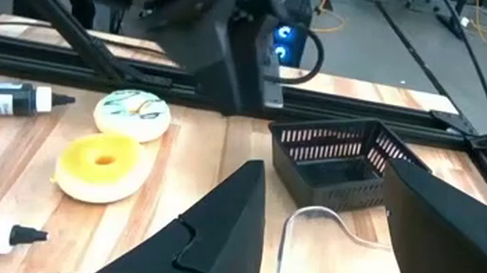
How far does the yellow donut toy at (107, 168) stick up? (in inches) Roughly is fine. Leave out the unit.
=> 1
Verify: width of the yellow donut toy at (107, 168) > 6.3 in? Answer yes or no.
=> no
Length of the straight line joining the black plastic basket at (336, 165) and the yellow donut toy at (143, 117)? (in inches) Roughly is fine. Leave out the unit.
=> 9
